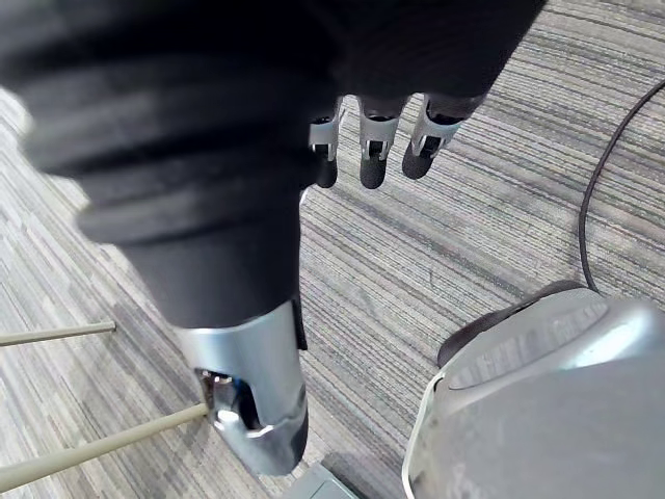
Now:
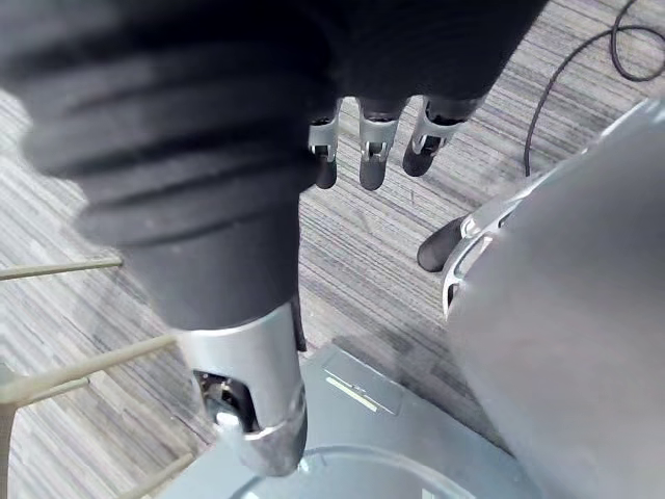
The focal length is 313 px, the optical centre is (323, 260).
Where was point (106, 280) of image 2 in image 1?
[100, 344]
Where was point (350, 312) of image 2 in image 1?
[350, 422]
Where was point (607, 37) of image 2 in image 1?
out of view
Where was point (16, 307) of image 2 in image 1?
[25, 360]
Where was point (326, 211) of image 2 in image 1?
[325, 288]
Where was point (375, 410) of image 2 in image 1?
out of view
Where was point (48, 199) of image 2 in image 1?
[62, 254]
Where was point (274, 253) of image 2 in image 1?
on the gripper
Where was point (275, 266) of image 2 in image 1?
on the gripper
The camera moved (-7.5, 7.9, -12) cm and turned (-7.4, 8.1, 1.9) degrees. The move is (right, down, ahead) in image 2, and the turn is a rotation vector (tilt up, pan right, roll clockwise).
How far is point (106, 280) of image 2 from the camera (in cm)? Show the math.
Match in image 1: (100, 344)
Lens distortion: small
Corrected for the turn = (100, 344) rotated by (7.4, -8.1, -1.9) degrees = (36, 318)
Disparity in x = 36 - 106 = -70 px
Pixels from centre = 36 - 323 = -287 px
Depth = (focal length * move right - pixels from centre * move ahead) / disparity = (313 * (-7.5) - (-287) * (-12)) / (-70) = (-2347.5 - 3444) / (-70) = -5791.5 / (-70) = 82.7 cm
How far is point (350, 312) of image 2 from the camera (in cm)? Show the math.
Match in image 1: (350, 422)
Lens distortion: small
Corrected for the turn = (350, 422) rotated by (7.4, -8.1, -1.9) degrees = (310, 373)
Disparity in y = 373 - 312 = 61 px
Pixels from centre = 373 - 260 = 113 px
Depth = (focal length * move down - pixels from centre * move ahead) / disparity = (313 * 7.9 - 113 * (-12)) / 61 = (2472.7 - (-1356)) / 61 = 3828.7 / 61 = 62.8 cm
